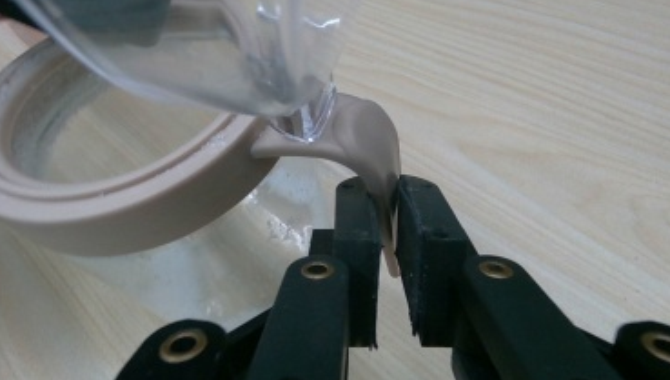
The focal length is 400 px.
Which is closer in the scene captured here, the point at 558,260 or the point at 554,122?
the point at 558,260

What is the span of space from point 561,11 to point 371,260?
9.74 inches

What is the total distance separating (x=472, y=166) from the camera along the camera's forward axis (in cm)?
18.3

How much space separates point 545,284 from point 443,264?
0.318ft

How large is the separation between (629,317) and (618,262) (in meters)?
0.021

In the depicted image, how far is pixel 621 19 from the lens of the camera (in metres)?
0.229

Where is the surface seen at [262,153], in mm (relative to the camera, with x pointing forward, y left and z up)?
(94, 17, 9)

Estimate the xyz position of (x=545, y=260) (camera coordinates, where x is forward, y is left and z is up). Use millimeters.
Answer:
(153, -83, -28)

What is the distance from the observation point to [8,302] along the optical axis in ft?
0.571

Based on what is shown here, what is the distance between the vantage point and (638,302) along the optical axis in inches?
5.50

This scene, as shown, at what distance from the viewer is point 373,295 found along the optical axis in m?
0.077

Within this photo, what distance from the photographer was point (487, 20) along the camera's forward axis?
24.4 centimetres

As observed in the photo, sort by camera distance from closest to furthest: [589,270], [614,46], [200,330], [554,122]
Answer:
1. [200,330]
2. [589,270]
3. [554,122]
4. [614,46]

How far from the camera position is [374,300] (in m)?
0.078

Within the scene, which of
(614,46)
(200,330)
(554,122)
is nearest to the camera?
(200,330)

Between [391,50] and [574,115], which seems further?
[391,50]

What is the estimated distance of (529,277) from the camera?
67mm

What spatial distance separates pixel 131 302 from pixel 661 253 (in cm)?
21.3

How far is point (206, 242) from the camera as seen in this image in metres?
0.178

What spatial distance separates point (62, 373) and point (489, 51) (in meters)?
0.257

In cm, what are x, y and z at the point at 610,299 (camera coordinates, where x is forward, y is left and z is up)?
(14.2, -10.2, -4.0)

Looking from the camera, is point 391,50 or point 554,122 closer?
point 554,122

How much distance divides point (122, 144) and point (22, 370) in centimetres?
11.4
